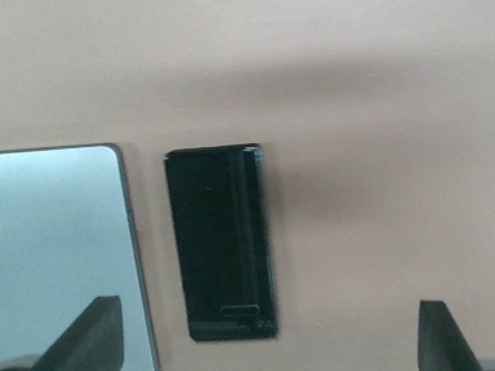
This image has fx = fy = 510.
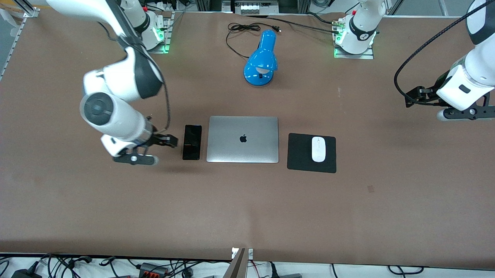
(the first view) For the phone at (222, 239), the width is 7 centimetres.
